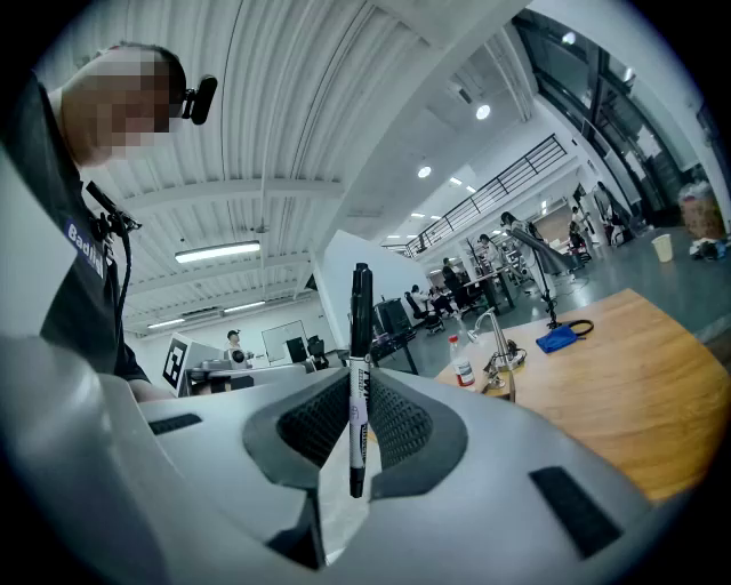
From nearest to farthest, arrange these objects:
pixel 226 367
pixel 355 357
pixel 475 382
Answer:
pixel 355 357, pixel 226 367, pixel 475 382

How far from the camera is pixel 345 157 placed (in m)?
1.716

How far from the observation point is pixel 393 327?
3.723 m

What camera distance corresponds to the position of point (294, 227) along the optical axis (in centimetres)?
266.8

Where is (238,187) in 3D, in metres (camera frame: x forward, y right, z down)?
(1.400, -1.302, -1.041)

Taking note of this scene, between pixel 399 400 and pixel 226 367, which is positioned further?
pixel 226 367

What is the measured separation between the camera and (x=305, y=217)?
8.309ft

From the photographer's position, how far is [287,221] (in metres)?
2.432

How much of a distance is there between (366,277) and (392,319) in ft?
12.366

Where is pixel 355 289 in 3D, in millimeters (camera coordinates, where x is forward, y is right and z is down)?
(104, -5, 1)

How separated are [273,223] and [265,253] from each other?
34.82 inches

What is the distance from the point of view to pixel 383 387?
0.083 meters

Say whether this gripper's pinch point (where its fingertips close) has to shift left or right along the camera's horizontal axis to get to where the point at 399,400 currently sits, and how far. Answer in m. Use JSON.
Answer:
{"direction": "right", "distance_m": 0.023}

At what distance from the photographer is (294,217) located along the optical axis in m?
2.419

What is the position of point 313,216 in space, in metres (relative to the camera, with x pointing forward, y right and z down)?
(2.577, -0.809, -1.150)

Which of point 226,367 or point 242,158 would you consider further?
point 242,158

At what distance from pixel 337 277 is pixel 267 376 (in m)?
3.537

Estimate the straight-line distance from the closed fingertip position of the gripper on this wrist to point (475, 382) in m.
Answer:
0.720

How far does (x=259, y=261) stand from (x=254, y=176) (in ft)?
6.549

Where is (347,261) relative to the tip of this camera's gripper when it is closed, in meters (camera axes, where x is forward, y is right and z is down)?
(3.757, -0.369, -0.680)

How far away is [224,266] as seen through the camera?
2.761 metres

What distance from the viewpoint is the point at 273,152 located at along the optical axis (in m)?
1.328

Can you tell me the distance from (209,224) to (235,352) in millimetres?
2620

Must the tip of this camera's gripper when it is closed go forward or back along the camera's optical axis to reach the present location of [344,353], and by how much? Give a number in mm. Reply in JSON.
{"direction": "forward", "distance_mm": 2296}

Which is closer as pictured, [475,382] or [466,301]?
[475,382]

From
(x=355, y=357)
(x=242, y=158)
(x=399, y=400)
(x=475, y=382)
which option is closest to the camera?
(x=399, y=400)

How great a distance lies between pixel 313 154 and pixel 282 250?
2066 mm
